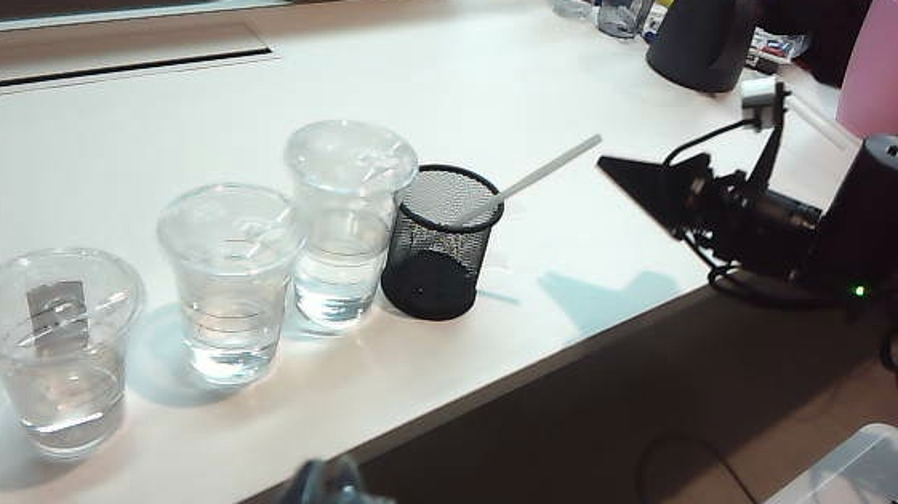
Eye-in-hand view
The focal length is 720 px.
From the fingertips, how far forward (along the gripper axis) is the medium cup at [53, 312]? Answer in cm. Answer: 27.4 cm.
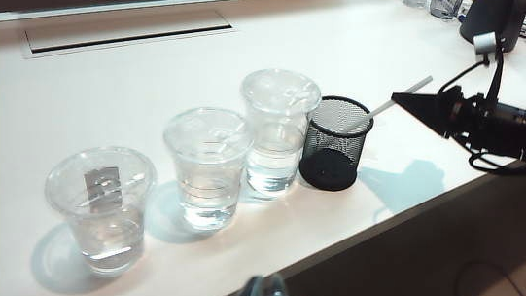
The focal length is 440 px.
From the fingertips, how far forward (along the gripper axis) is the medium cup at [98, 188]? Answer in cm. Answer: 27.1 cm.
